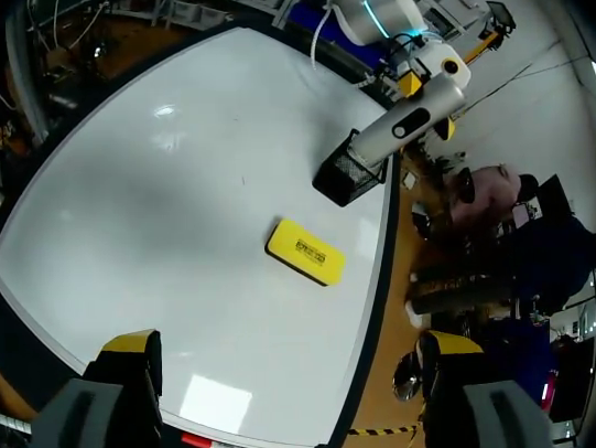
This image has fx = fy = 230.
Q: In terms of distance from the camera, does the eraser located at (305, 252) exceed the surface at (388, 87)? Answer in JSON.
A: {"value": false}
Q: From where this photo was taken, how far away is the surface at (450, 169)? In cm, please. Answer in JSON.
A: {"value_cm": 249.3}
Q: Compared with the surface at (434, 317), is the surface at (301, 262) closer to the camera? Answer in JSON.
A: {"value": true}
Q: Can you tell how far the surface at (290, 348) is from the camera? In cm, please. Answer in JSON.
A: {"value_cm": 27.1}
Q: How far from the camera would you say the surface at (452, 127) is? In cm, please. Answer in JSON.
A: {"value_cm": 23.7}
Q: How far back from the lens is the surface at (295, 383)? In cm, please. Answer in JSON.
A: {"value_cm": 25.4}
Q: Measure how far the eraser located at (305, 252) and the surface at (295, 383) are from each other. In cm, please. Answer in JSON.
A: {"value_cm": 18.0}
